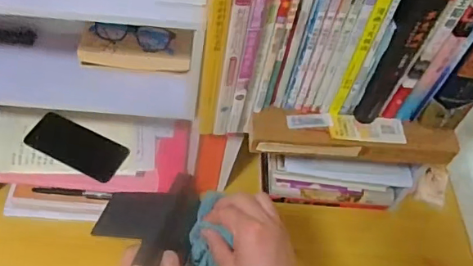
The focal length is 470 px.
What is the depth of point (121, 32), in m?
0.694
